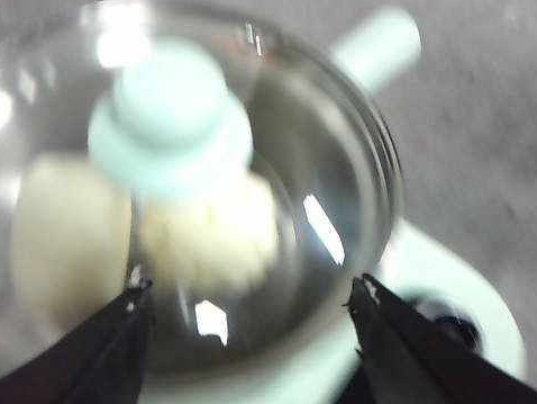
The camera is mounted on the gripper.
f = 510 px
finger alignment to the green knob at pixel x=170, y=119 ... Left 2 centimetres, then up 4 centimetres
